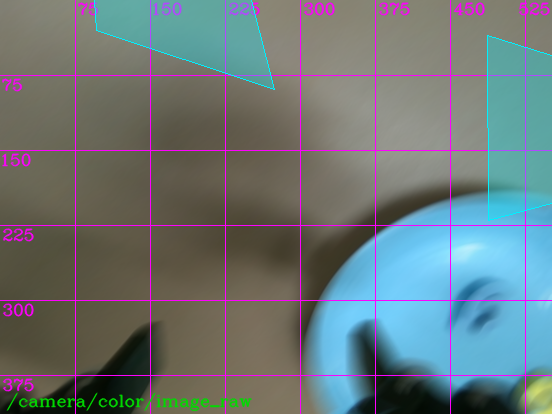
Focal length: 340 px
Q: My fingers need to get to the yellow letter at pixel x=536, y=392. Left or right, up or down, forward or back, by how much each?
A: right 17.9 cm / down 6.5 cm / forward 4.2 cm
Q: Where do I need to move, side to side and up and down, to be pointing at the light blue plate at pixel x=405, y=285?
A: right 9.3 cm / up 0.5 cm
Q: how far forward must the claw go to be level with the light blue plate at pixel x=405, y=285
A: 4.8 cm
